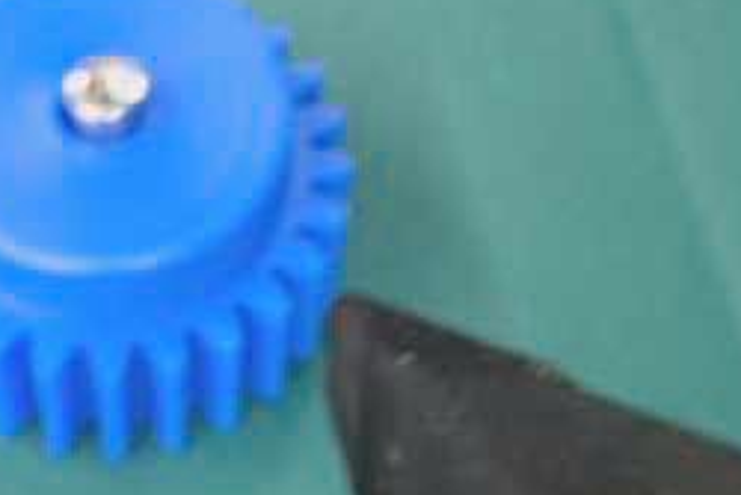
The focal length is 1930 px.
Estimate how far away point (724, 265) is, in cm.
32.9
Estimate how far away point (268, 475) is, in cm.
31.2
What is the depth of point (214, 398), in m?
0.307
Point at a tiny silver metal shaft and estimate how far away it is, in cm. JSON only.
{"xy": [105, 96], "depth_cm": 29.4}
